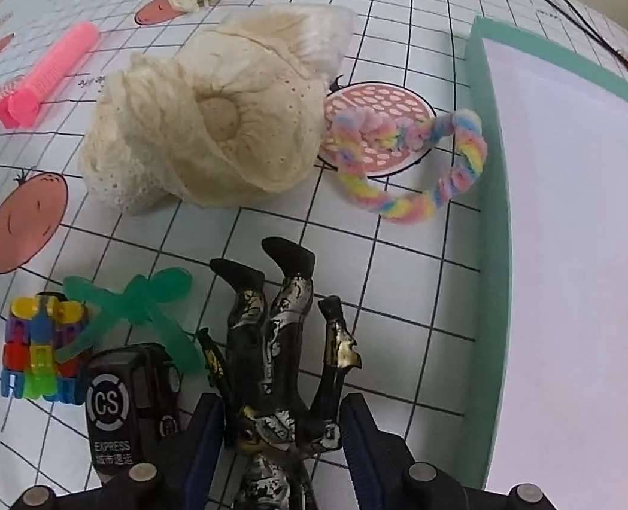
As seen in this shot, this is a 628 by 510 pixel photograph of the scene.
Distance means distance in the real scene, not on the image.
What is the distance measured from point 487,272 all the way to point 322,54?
0.130 m

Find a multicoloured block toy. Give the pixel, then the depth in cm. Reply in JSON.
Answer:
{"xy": [41, 352], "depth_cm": 10.0}

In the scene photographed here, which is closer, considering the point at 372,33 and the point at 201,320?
the point at 201,320

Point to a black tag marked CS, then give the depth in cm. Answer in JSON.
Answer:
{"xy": [131, 412], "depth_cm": 9.6}

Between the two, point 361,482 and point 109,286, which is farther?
point 109,286

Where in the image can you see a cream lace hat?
(206,137)

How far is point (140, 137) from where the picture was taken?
12.2 cm

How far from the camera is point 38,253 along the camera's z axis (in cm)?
15.4

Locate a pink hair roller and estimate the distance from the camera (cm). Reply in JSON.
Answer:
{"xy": [50, 74], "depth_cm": 19.8}

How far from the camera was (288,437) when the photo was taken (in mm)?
100

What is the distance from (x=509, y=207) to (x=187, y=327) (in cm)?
13.1

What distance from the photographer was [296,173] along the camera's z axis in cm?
14.7

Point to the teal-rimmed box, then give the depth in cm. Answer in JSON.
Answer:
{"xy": [493, 256], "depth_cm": 13.0}

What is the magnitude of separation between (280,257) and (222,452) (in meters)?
0.075

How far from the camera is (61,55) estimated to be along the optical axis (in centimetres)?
20.2

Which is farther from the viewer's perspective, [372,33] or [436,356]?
[372,33]

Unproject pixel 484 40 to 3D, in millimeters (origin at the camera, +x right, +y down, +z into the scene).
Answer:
(109, -139, 186)

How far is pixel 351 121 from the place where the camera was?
13.8cm

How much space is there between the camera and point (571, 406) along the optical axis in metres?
0.118

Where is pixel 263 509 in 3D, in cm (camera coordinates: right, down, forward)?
(-1.4, 7.4, 8.9)

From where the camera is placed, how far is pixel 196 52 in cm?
13.8

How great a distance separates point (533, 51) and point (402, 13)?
96 mm
